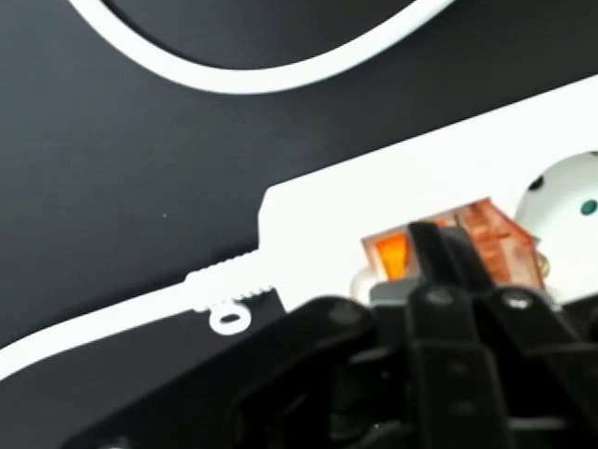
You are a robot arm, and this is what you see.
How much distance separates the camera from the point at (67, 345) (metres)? That's 0.237 m.
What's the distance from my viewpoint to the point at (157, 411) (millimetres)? It's about 97 mm away.
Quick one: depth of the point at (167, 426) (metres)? That's 0.094 m.
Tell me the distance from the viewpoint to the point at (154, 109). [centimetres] 20.7 cm.
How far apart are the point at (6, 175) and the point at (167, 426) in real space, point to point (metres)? Approximately 0.149 m.
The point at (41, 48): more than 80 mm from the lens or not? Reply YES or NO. YES
